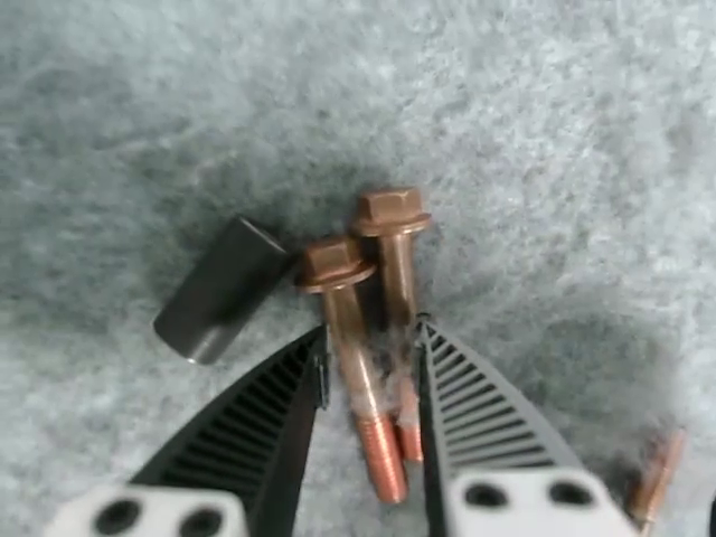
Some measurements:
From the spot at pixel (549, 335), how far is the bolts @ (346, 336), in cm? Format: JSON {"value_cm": 5.7}
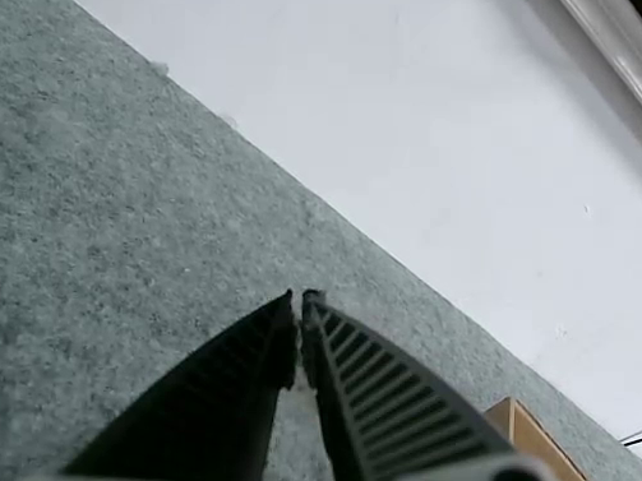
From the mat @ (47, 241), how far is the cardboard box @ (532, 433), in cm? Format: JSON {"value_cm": 33.8}
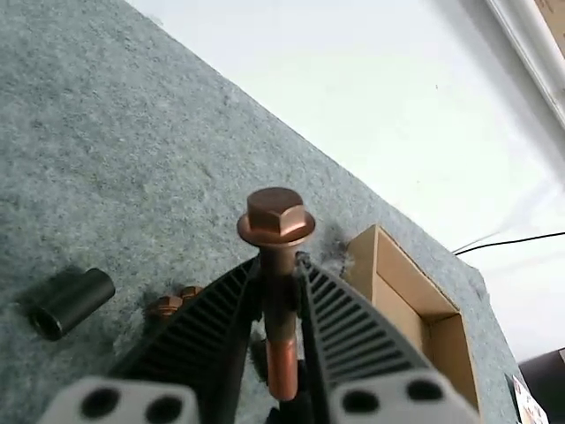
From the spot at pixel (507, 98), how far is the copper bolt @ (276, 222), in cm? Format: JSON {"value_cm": 47.7}
